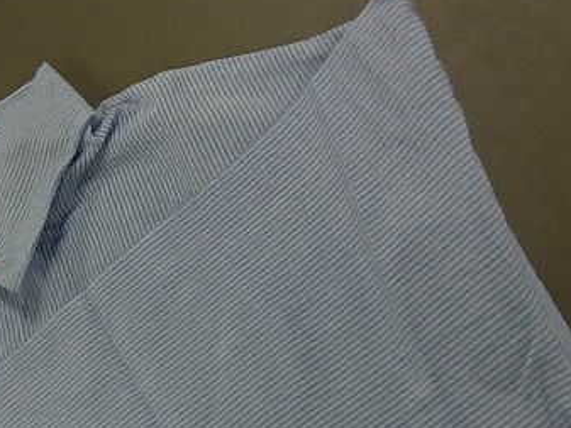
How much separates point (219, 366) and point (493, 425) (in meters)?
0.12

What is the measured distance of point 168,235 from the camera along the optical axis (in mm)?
364

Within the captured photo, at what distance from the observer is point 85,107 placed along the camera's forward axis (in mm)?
387

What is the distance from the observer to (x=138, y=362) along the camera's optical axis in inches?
13.92

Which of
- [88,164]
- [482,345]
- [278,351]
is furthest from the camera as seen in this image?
[88,164]

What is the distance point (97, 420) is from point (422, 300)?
6.19 inches

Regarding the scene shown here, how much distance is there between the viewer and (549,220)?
0.33m

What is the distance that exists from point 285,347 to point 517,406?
0.09m

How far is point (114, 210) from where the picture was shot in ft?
1.24

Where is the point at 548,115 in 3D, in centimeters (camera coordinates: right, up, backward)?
(10.7, 4.0, -34.1)

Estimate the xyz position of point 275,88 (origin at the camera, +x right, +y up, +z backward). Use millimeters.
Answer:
(-5, 59, -375)

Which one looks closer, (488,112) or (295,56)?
(488,112)

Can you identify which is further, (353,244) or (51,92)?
(51,92)

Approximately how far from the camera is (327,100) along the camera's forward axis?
0.35 metres

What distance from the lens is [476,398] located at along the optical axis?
0.31 metres

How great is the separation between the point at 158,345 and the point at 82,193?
0.09 meters

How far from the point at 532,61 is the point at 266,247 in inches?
5.35

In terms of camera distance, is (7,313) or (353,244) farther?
(7,313)

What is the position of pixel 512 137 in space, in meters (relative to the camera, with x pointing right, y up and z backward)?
(0.094, 0.031, -0.342)

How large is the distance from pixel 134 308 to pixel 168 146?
80 mm

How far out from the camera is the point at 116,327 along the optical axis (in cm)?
36.0

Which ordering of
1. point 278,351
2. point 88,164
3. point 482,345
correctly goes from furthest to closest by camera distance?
point 88,164 > point 278,351 > point 482,345

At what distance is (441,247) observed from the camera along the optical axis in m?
0.32
